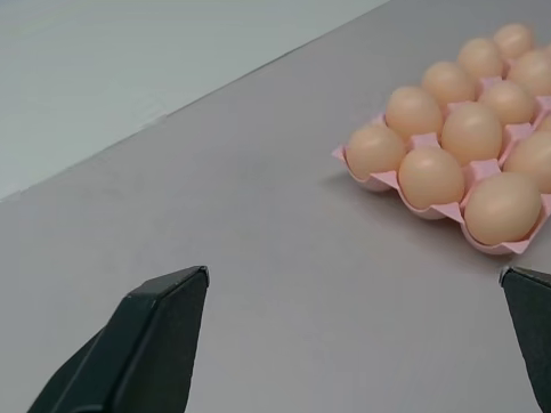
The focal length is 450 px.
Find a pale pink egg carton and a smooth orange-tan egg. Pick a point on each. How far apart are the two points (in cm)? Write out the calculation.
Pale pink egg carton: at (478, 170), depth ≈ 27.7 cm
Smooth orange-tan egg: at (430, 175), depth ≈ 26.3 cm
Difference in the image plane ≈ 3.4 cm
Depth difference = 27.7 − 26.3 = 1.4 cm
Straight-line distance = √(difference in the image plane² + depth difference²) = √(3.4² + 1.4²) = 3.7 cm
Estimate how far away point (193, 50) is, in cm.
46.4
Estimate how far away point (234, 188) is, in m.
0.32
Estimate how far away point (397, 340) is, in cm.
23.6
